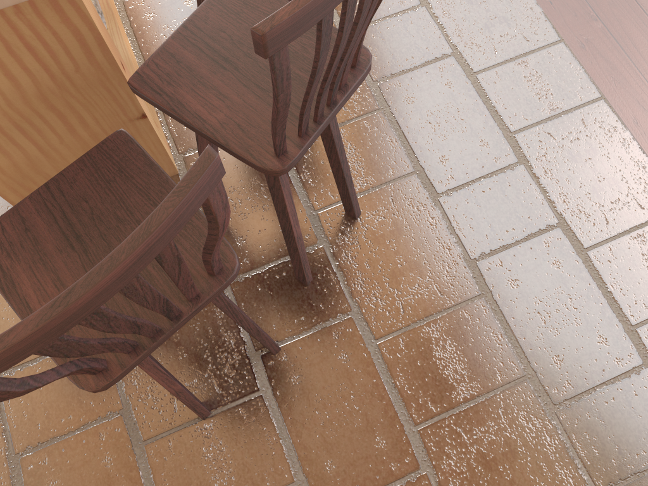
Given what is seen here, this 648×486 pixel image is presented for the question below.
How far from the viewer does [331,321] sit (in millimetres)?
1918

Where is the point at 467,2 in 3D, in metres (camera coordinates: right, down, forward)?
(0.61, -1.02, 2.38)

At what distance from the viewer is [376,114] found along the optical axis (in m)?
2.20

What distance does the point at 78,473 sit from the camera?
1765 mm

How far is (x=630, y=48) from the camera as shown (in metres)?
2.29

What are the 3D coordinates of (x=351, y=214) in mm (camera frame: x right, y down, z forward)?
(100, -102, 2030)

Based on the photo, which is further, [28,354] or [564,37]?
[564,37]

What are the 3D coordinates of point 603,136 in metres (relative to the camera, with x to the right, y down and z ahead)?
(1.07, -0.41, 2.15)

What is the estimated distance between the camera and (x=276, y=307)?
76.2 inches

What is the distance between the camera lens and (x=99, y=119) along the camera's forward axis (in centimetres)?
168

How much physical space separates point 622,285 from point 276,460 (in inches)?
51.6

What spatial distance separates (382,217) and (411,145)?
0.32 meters

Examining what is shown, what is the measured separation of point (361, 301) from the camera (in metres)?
1.94

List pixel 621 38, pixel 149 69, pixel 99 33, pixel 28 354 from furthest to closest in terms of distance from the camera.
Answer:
pixel 621 38, pixel 99 33, pixel 149 69, pixel 28 354

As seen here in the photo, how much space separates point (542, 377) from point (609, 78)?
4.06 feet

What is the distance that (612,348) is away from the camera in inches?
73.7

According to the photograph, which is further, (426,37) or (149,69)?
(426,37)

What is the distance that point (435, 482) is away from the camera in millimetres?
1740

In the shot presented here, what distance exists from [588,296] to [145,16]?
2069 mm

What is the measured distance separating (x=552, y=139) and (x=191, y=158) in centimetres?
138

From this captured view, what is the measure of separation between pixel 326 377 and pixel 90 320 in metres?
1.27

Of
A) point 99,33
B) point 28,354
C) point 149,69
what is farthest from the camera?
point 99,33

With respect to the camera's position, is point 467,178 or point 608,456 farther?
point 467,178
